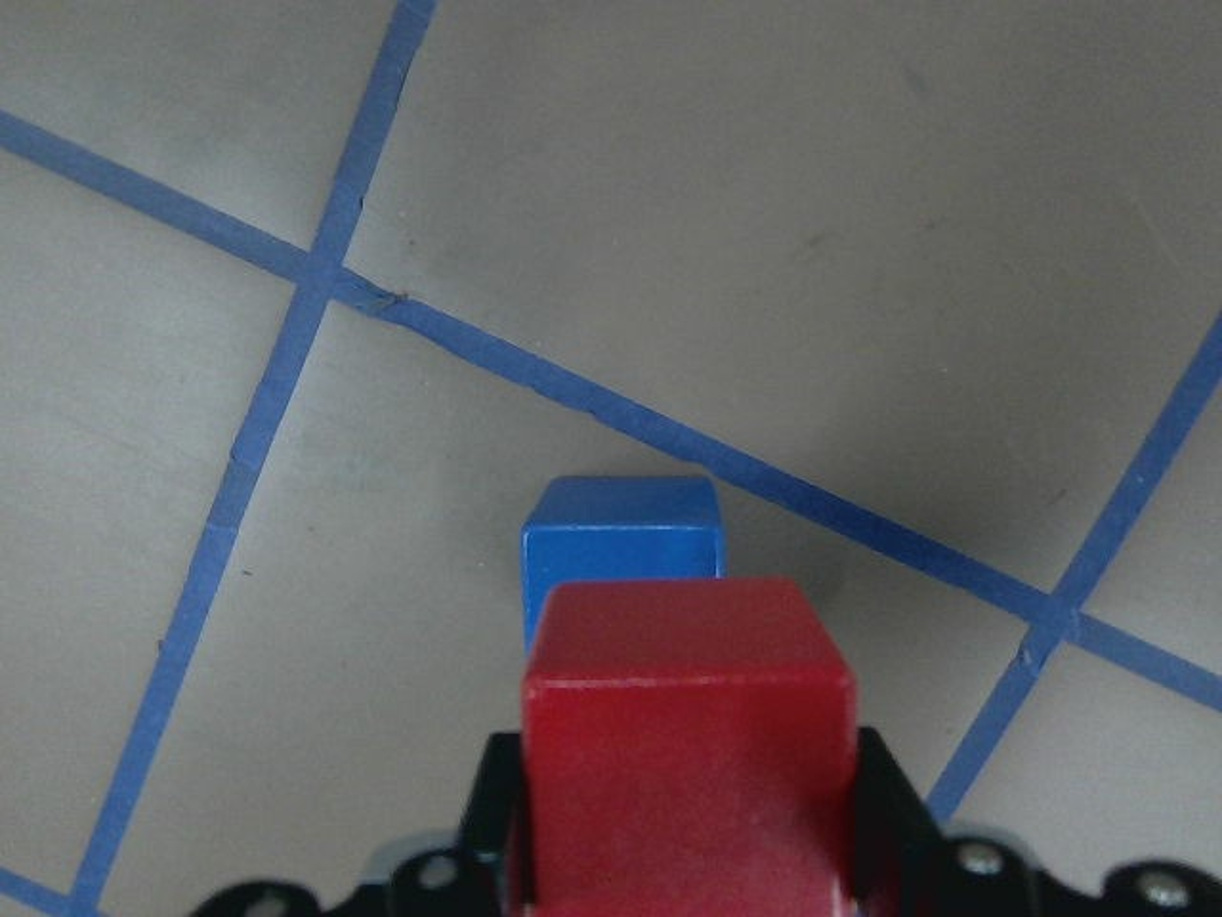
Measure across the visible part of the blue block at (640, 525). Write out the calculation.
True size ~ 5.7 cm
Edges: (519, 574), (716, 496)
Size in the image = sqrt((716 - 519)**2 + (574 - 496)**2) = 212 px
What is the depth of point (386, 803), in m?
0.287
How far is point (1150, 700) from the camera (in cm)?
26.4
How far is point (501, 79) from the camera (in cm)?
23.9
